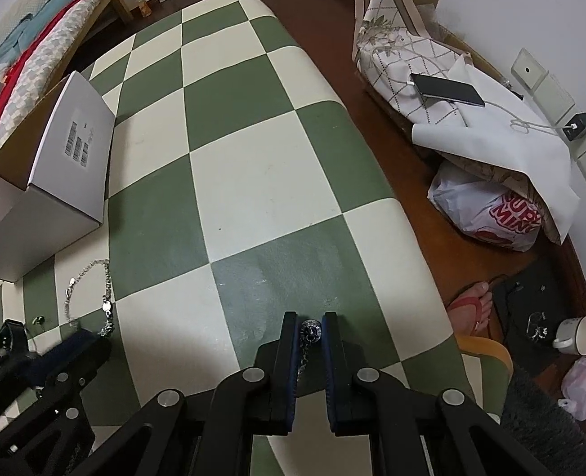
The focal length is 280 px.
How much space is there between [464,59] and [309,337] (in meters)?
0.70

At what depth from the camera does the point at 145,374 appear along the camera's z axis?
131 millimetres

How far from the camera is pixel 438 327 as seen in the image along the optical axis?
0.12m

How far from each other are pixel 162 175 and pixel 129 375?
0.425 ft

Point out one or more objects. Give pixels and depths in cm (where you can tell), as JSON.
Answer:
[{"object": "round pendant", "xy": [310, 330], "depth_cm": 12.2}, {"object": "mug", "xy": [575, 335]}, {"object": "phone", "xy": [447, 91], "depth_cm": 42.6}]

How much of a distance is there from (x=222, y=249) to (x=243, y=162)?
0.05 meters

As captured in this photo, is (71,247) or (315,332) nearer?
(315,332)

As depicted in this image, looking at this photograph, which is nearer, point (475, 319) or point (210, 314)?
point (210, 314)

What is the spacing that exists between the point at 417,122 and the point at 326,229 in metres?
0.45

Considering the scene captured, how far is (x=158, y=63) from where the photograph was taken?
22.1 cm

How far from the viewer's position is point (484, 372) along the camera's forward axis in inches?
6.73

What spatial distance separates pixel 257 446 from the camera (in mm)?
110

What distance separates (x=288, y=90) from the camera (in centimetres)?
17.3

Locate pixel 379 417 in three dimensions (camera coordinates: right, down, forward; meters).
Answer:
(0.020, 0.043, 0.054)

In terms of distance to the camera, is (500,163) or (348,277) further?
(500,163)

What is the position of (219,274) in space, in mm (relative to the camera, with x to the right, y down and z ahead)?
(-39, 19, 141)

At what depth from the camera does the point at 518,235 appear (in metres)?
0.40

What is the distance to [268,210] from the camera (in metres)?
0.15
